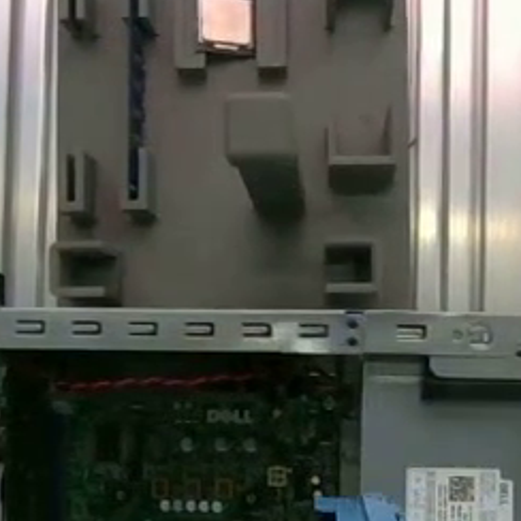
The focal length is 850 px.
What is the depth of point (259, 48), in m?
0.490
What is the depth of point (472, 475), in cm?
34.0
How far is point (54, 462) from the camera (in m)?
0.476
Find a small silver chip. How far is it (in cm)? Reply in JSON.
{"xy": [225, 11], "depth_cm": 49.2}
